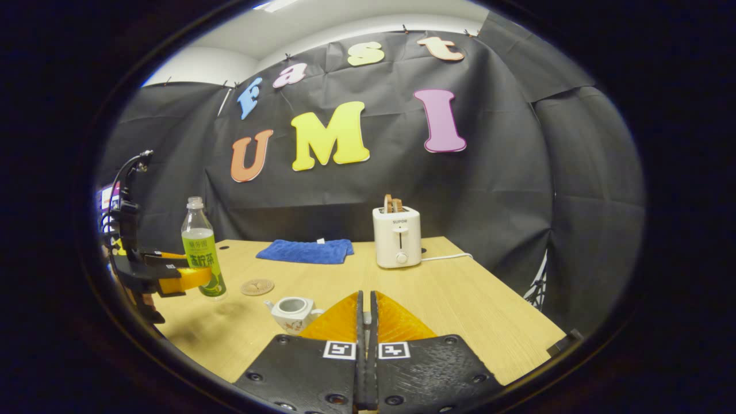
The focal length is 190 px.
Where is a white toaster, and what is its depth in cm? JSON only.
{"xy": [397, 244], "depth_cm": 48.8}
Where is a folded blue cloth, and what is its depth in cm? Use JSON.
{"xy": [307, 251], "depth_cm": 65.2}
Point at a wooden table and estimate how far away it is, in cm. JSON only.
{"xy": [460, 299], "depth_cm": 30.8}
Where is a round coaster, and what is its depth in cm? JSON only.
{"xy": [257, 286], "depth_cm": 40.0}
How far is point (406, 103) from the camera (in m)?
0.599
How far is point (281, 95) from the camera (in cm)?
75.8
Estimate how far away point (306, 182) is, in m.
0.781
